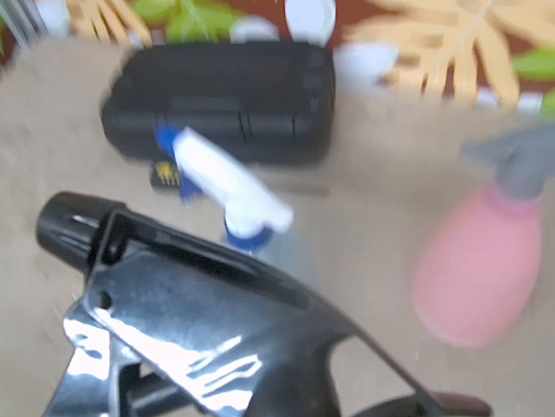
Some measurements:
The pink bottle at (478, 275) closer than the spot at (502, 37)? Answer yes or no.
Yes

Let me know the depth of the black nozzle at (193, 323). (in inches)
3.8 in

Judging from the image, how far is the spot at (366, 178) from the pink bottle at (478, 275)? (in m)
0.194 m

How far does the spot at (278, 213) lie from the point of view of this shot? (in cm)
26.0 cm

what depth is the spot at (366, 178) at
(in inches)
18.7 in

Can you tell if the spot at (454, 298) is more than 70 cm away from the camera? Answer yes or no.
No

